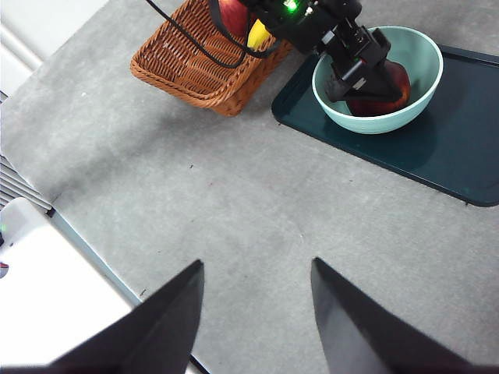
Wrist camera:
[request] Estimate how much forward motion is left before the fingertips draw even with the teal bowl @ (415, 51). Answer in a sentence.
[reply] The forward offset of the teal bowl @ (415, 51) from the gripper's fingertips along the approach axis is 0.271 m.
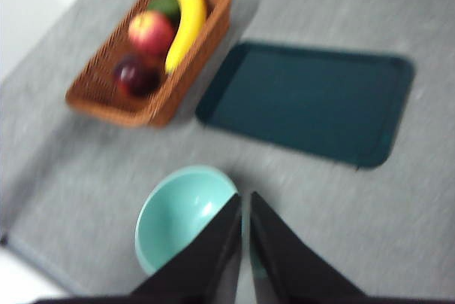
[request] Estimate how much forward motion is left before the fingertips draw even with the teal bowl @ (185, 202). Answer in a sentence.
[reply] The forward offset of the teal bowl @ (185, 202) from the gripper's fingertips along the approach axis is 0.242 m.
